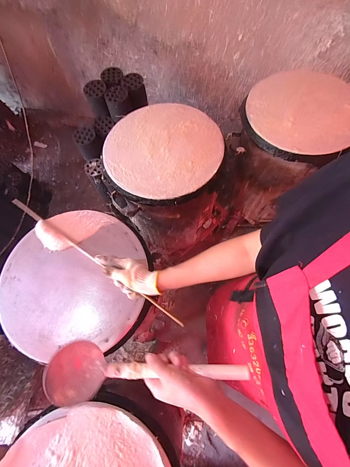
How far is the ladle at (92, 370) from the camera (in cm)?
36.3
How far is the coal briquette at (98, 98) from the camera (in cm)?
99.3
